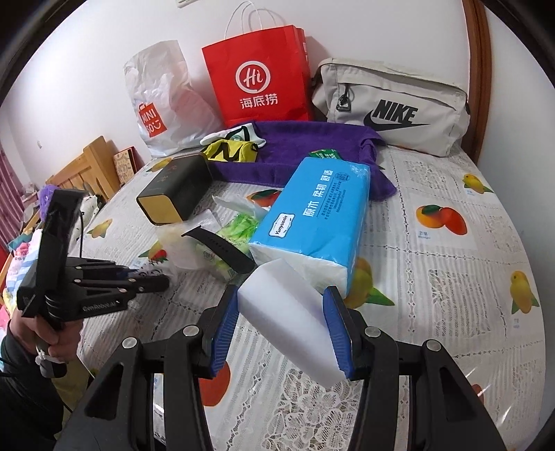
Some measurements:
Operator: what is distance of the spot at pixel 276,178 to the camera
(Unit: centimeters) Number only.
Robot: 31.9
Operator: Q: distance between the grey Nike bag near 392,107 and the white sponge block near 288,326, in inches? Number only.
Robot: 17.1
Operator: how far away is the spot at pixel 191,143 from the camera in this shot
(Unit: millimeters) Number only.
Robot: 495
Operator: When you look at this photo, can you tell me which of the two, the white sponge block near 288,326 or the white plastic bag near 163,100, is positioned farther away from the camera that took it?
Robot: white plastic bag
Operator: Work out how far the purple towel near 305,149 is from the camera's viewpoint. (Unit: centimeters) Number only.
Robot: 40.1
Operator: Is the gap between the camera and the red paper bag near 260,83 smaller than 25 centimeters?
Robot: No.
